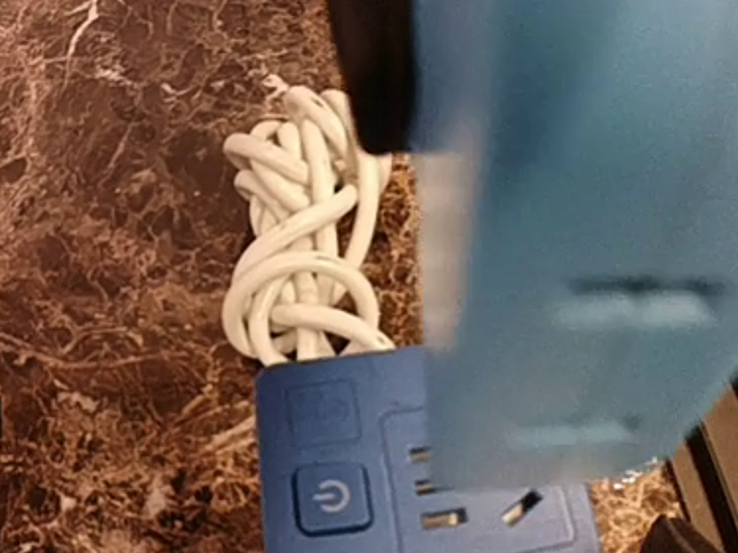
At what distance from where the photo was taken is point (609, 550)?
196 millimetres

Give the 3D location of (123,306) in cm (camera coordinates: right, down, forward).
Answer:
(-9.2, 1.2, 24.2)

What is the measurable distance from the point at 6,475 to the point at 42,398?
0.031m

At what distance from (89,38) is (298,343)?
238 millimetres

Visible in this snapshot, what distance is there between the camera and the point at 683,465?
0.213 meters

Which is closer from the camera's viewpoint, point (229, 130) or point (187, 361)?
point (187, 361)

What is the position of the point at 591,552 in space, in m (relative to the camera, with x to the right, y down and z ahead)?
(0.040, 0.049, 0.110)

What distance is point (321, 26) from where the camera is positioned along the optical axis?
0.352 meters

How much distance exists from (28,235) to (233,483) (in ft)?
0.463

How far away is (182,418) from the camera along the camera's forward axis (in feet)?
0.716

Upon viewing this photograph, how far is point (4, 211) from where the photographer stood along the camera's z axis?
10.52 inches

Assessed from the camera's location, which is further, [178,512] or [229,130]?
[229,130]

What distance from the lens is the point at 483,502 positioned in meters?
0.115

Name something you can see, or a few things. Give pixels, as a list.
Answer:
- plug [644, 115]

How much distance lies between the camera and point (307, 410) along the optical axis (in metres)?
0.125

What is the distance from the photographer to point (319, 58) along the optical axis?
13.15 inches

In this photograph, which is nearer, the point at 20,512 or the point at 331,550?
the point at 331,550

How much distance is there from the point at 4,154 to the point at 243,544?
0.218 metres
